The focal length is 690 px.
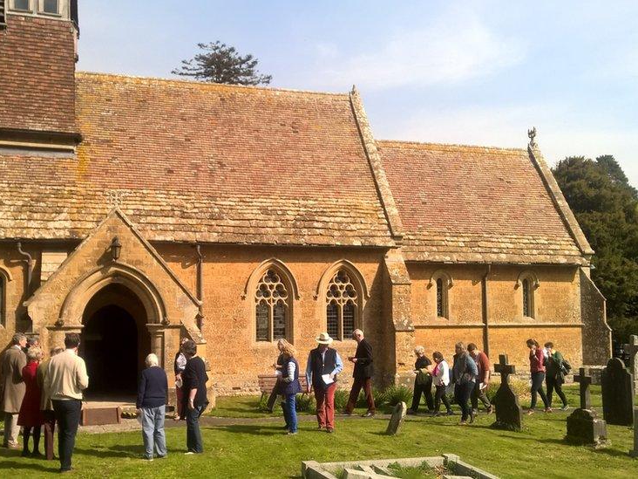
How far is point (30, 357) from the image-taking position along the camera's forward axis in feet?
39.6

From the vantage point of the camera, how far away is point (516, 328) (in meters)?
26.5

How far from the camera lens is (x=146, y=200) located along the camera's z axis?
21405 millimetres

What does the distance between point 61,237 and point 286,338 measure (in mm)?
7747

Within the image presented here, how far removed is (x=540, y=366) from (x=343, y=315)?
709 centimetres

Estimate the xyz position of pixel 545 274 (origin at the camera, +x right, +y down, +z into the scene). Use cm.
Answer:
(875, 135, 2723)

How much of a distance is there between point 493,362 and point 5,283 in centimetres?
1725

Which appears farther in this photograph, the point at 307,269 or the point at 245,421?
the point at 307,269

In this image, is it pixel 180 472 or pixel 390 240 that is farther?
pixel 390 240

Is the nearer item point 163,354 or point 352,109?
point 163,354

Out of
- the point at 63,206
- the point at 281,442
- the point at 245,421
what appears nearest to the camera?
the point at 281,442

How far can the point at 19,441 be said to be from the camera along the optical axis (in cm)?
1357

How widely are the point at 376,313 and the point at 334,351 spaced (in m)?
8.72

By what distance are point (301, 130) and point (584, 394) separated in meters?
14.2

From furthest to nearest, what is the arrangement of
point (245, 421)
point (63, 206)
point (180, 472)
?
point (63, 206) → point (245, 421) → point (180, 472)

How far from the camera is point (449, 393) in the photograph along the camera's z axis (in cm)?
2010

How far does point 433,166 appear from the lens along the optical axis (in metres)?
29.1

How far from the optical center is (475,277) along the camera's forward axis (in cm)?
2599

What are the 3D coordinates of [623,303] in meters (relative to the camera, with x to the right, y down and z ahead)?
(18.77, 3.93, 43.63)

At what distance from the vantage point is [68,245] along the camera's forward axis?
19.6 m

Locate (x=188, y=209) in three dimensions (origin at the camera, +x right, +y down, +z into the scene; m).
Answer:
(-4.12, -0.94, 21.64)

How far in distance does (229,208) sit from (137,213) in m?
3.01

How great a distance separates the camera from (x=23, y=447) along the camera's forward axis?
12.3m
